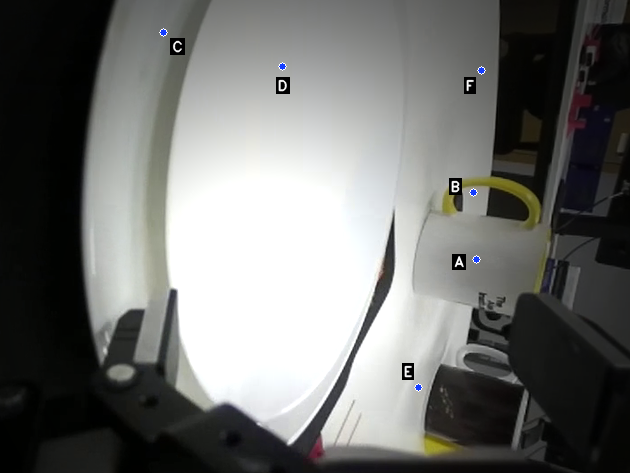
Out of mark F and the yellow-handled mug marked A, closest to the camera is the yellow-handled mug marked A.
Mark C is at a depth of 15.3 centimetres.
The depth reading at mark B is 74.2 centimetres.
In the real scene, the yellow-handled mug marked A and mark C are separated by 41.8 centimetres, point to point.
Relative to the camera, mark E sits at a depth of 68.5 centimetres.
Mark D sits 24.5 centimetres from the camera.
